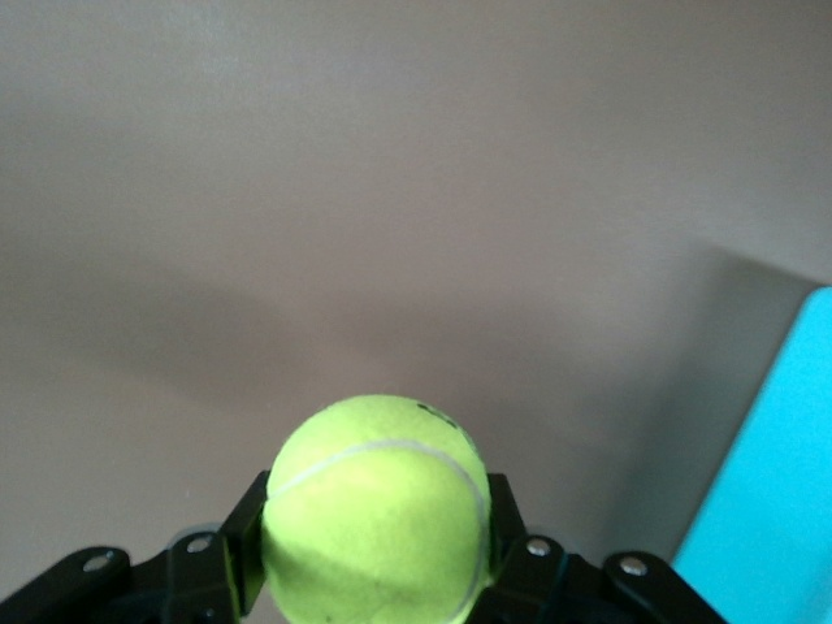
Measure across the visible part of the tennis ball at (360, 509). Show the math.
True span ≈ 5.8 cm
Endpoints: (264, 509), (489, 509)
Span in the image = 489 - 264 = 225 px
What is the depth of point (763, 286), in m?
0.280
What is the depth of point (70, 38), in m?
0.238
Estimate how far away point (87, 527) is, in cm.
29.0
